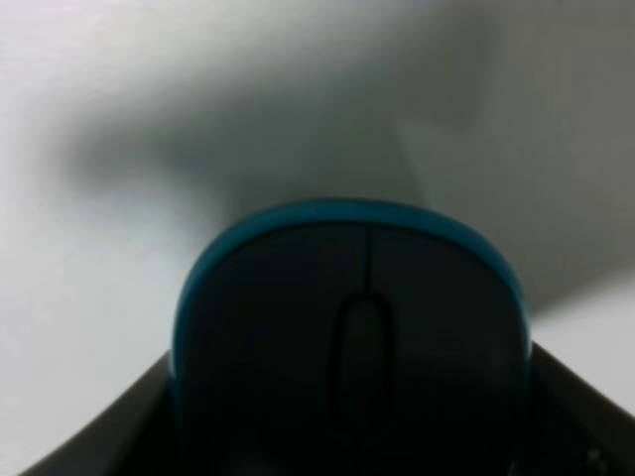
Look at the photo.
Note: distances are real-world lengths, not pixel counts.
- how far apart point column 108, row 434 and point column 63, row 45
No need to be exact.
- About 6cm, straight-line.
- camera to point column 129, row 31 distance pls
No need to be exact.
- The camera is 10cm from point column 129, row 31.
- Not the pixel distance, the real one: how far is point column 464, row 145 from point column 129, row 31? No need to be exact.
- About 6cm.
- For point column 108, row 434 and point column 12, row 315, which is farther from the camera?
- Point column 12, row 315 is deeper.
